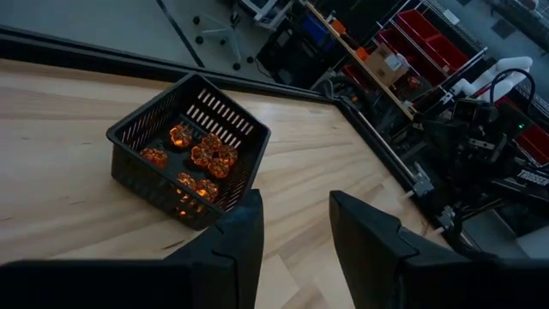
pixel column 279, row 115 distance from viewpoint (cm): 52
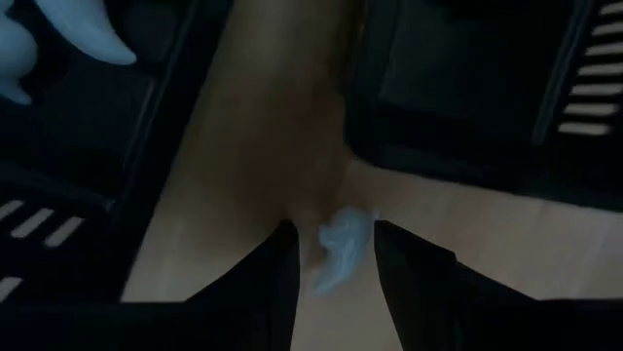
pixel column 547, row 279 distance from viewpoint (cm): 15
